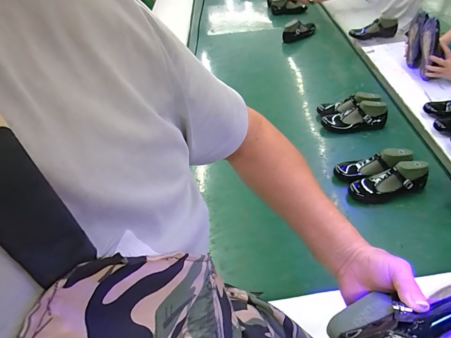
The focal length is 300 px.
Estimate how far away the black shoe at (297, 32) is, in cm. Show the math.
Opposite edges: (282, 36), (315, 25)
Actual size across the line of sight ≈ 20.2 cm
Size in the image = √((315 - 282)² + (36 - 25)²) = 35 px
Depth = focal length · actual size / size in the image = 300 · 20.2 / 35 = 173.1 cm
